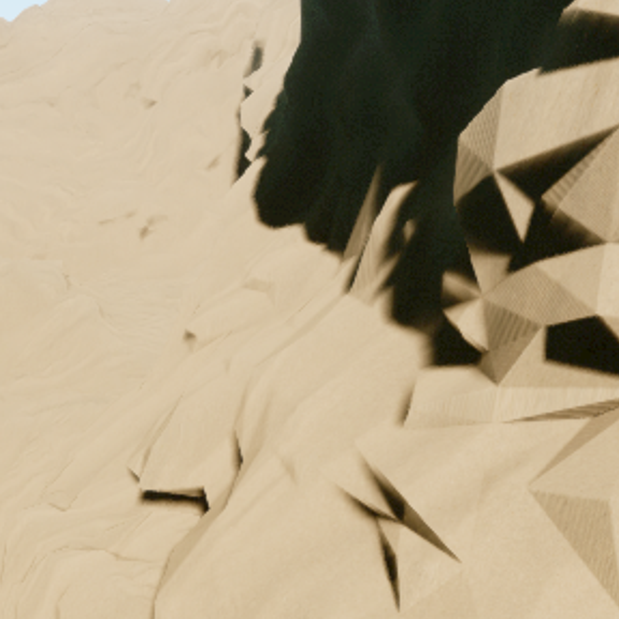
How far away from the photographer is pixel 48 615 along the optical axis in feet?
25.6

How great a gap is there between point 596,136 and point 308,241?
669cm

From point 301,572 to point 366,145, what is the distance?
577cm

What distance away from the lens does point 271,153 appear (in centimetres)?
1252

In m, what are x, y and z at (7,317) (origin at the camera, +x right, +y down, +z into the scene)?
(-11.41, 0.25, 24.78)

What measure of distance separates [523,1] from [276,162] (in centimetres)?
720

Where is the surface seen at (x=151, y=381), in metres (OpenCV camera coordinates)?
(-2.68, 1.17, 11.39)

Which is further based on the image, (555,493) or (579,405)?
(579,405)

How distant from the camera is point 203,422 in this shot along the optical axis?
844cm

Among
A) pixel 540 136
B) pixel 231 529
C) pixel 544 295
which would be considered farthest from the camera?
pixel 231 529

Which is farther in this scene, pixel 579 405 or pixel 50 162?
pixel 50 162

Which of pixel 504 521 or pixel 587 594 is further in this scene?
pixel 504 521

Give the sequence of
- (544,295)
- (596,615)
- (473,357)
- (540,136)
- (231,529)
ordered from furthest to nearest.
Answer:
(231,529), (473,357), (544,295), (540,136), (596,615)

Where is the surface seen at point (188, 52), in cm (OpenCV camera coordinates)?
(-661, -1388, 3534)

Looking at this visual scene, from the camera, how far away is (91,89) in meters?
35.5

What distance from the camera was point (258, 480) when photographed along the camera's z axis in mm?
6676

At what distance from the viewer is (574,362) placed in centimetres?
506

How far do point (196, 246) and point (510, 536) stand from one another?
3053cm

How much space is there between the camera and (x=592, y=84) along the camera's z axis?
173 inches

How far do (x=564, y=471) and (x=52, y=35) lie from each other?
4051 cm

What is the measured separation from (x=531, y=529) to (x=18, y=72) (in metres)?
39.4

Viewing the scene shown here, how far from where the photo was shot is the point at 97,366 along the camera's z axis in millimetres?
23514

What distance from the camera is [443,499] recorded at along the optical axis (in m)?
5.17
